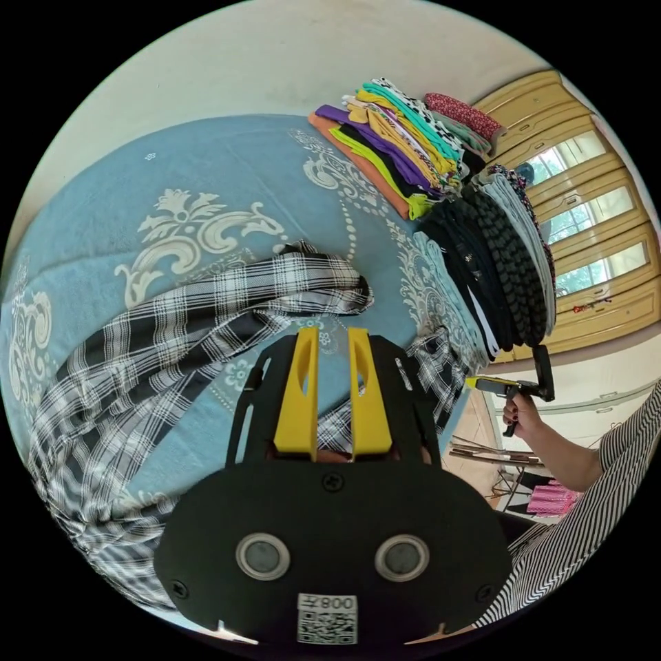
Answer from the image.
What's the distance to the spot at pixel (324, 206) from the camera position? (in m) about 0.333 m
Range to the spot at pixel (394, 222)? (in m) about 0.434 m
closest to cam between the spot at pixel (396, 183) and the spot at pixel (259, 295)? the spot at pixel (259, 295)
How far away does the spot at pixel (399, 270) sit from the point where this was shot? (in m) about 0.394 m
